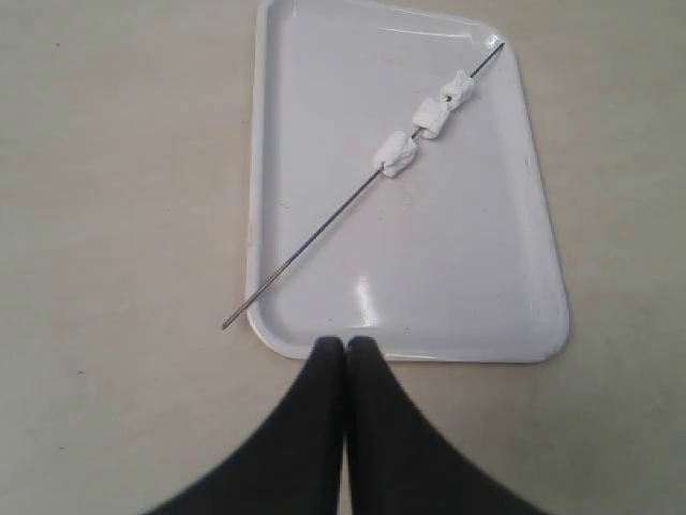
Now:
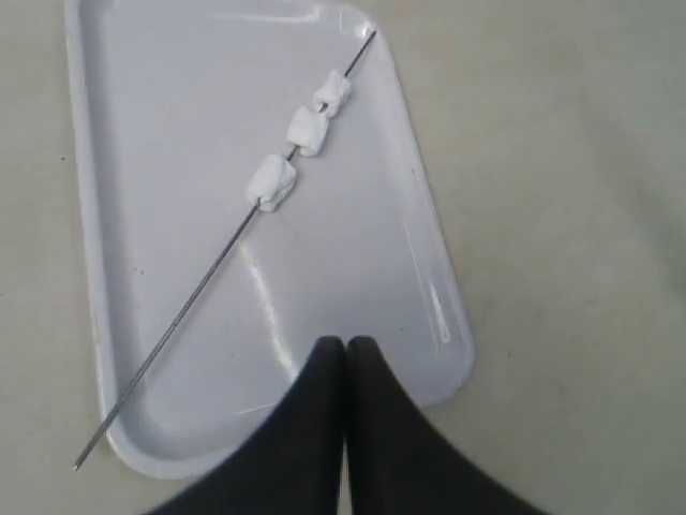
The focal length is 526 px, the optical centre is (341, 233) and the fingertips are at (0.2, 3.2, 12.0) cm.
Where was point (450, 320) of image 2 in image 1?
[548, 294]
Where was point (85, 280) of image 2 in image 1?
[247, 203]
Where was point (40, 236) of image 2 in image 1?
[221, 170]
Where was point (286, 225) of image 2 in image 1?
[404, 192]
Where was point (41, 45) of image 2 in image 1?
[238, 42]
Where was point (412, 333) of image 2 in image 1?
[508, 299]
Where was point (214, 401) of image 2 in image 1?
[329, 313]
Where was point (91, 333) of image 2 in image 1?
[247, 238]
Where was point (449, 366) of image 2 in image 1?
[542, 334]
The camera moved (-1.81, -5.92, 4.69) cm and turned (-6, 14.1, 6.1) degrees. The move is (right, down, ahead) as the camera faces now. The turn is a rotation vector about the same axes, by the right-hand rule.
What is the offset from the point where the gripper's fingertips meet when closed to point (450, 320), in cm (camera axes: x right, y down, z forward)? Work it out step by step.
Match in image 1: (548, 294)
Lens distortion: small
With the camera's turn undone = (548, 294) rotated by (6, -14.1, -6.1) degrees = (411, 222)
Parallax in y = 222 − 320 = -98 px
Pixels from centre = 222 − 233 = -11 px
Depth = (focal length × move down − pixels from centre × move ahead) / parallax = (526 × (-5.92) − (-11) × 4.69) / (-98) = (-3113.92 − (-51.59)) / (-98) = -3062.33 / (-98) = 31.2 cm
Right of the camera = (x − centre x) × depth / focal length = (450 − 341) × 31.2 / 526 = 6.5 cm
Down from the camera = (y − centre y) × depth / focal length = (320 − 233) × 31.2 / 526 = 5.2 cm
From the fingertips = (right, down, depth) − fingertips = (6.5, 5.2, 31.2) − (0.2, 3.2, 12.0) = (6.3, 2.0, 19.2) cm
Is that point where the fingertips would close? no
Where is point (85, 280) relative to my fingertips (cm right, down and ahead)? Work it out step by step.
Match in image 1: (247, 203)
Lens distortion: small
With the camera's turn undone = (247, 203) rotated by (6, -14.1, -6.1) degrees = (96, 161)
Parallax in y = 161 − 280 = -119 px
Pixels from centre = 161 − 233 = -72 px
Depth = (focal length × move down − pixels from centre × move ahead) / parallax = (526 × (-5.92) − (-72) × 4.69) / (-119) = (-3113.92 − (-337.68)) / (-119) = -2776.24 / (-119) = 23.3 cm
Right of the camera = (x − centre x) × depth / focal length = (85 − 341) × 23.3 / 526 = -11.3 cm
Down from the camera = (y − centre y) × depth / focal length = (280 − 233) × 23.3 / 526 = 2.1 cm
From the fingertips = (right, down, depth) − fingertips = (-11.3, 2.1, 23.3) − (0.2, 3.2, 12.0) = (-11.5, -1.1, 11.3) cm
Is that point where the fingertips would close? no
